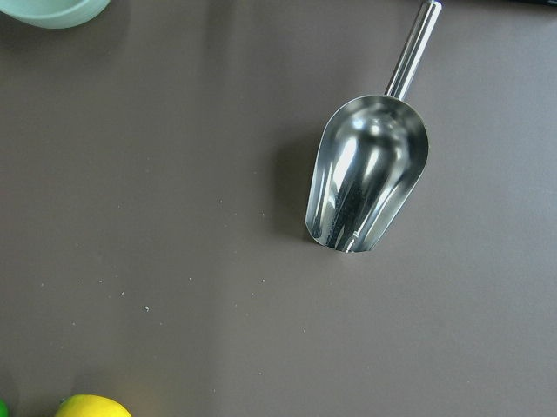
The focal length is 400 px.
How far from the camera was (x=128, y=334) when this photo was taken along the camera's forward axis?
0.382 metres

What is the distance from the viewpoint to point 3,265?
1.260ft

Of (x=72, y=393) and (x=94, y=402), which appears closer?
(x=94, y=402)

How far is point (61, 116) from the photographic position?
39.8cm

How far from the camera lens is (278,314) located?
0.389 m

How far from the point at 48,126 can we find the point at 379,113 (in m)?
0.322

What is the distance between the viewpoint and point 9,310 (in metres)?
0.381

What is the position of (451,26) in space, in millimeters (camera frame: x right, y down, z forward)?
(180, -190, 421)

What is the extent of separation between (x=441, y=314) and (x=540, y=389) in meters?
0.121

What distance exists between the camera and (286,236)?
396mm

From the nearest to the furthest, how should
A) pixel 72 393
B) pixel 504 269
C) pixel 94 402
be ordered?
pixel 94 402 → pixel 72 393 → pixel 504 269

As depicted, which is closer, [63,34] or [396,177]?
[396,177]

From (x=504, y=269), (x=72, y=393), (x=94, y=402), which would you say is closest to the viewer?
(x=94, y=402)

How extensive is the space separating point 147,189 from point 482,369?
0.372m

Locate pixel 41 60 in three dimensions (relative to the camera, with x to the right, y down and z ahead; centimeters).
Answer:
(-23.9, -14.8, 40.2)

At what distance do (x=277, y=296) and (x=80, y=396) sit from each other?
0.193 m

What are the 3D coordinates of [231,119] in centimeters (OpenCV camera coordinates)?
(-4.9, -8.8, 40.4)

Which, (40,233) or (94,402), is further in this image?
(40,233)

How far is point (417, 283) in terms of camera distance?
1.301 ft

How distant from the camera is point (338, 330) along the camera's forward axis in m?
0.390

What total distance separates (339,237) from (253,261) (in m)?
0.087

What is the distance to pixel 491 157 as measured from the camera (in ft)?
1.346
